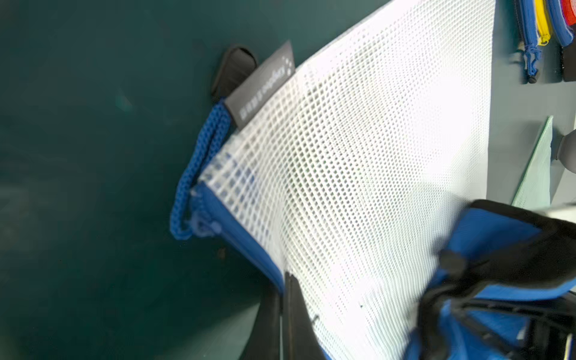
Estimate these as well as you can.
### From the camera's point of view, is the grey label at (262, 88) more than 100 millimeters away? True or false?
False.

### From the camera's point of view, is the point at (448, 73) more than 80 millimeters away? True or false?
True.

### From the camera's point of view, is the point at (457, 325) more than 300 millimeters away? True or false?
False.

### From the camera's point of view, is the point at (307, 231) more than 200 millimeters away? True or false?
False.

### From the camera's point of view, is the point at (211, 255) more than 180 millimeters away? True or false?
False.

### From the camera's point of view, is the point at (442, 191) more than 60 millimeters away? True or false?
True.

